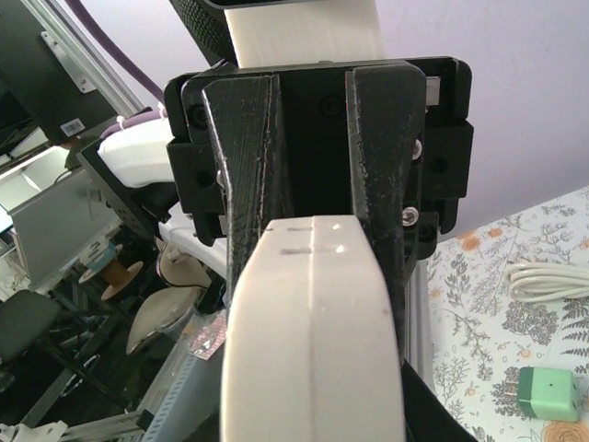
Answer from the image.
gripper line-up move for the green plug	19.5 cm right and 21.9 cm down
remaining fingertip advance to the green plug	18.6 cm
